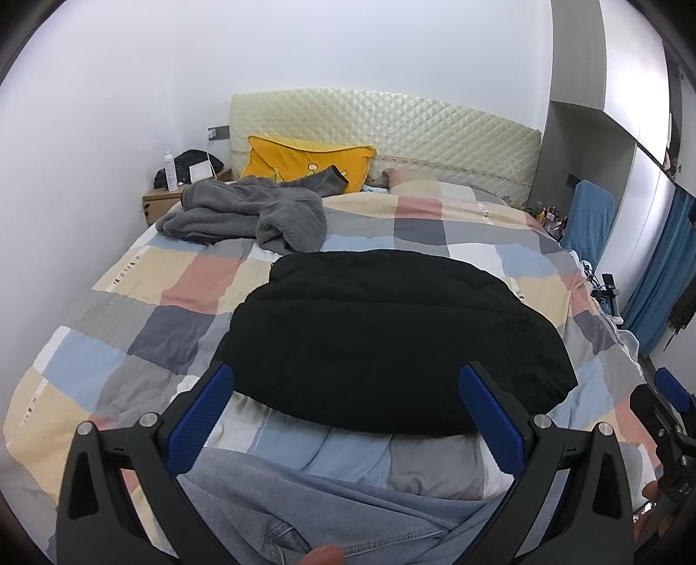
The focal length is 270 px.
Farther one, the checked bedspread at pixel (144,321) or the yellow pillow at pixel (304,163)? yellow pillow
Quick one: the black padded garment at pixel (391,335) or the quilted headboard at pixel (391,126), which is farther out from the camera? quilted headboard
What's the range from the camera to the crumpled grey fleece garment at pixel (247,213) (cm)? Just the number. 79.8
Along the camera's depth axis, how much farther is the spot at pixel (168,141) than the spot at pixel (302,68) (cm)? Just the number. 16.3
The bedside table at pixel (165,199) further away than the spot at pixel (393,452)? Yes
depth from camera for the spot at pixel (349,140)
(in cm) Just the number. 121.0
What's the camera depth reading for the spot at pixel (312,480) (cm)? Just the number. 25.2
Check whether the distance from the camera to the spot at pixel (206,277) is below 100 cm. Yes
